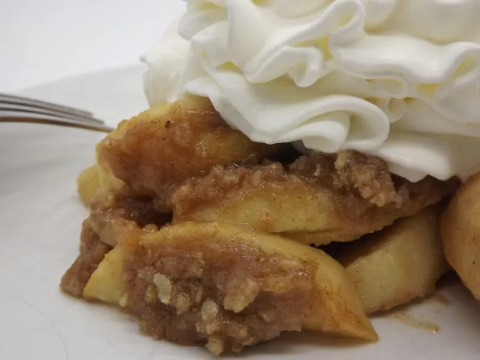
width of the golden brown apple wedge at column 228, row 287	3.0 cm
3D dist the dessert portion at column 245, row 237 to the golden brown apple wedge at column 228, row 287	1.3 cm
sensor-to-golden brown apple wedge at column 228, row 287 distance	21.0 cm
